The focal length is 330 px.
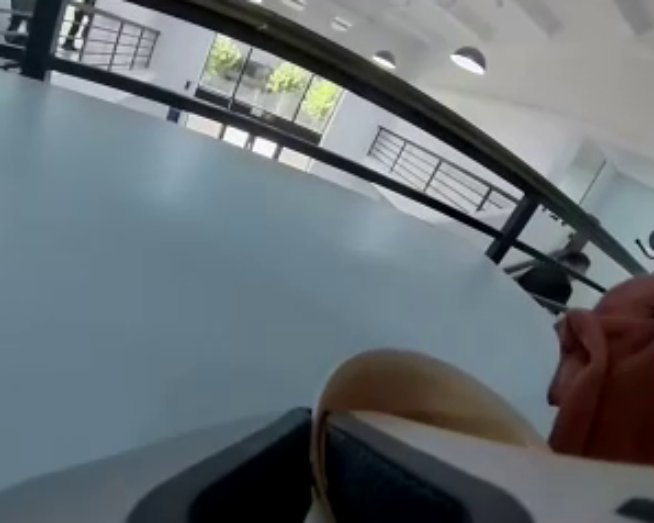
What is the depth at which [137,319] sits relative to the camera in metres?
0.180

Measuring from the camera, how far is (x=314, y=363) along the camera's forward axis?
0.732 feet

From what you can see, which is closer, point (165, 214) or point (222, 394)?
point (222, 394)

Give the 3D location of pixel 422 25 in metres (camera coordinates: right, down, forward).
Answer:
(1.799, -4.287, 5.164)

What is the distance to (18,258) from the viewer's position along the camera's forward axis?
161 millimetres

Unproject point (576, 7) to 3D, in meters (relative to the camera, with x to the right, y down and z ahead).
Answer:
(3.231, -3.173, 3.017)

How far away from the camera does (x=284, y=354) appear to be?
217 millimetres

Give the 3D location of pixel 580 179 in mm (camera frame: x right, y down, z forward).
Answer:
(4019, -1262, 4479)

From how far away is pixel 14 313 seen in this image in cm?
13.4

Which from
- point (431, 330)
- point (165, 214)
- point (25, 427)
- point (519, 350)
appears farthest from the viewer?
point (519, 350)

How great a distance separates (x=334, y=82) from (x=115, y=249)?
62.0cm

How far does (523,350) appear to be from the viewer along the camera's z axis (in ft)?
1.336

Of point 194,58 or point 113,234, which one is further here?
point 194,58

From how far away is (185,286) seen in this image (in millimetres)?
225

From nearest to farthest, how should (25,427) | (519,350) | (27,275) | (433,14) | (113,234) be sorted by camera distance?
1. (25,427)
2. (27,275)
3. (113,234)
4. (519,350)
5. (433,14)

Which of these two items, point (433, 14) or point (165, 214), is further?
point (433, 14)

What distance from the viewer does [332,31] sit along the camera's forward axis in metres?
5.611

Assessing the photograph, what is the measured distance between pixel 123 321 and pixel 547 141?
5262 mm

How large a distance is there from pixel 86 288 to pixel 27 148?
0.229 m

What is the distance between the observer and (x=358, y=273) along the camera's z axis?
0.379 meters

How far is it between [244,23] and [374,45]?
21.422 ft

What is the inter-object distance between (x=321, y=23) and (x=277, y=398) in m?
7.009

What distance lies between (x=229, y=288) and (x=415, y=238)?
46.4 cm
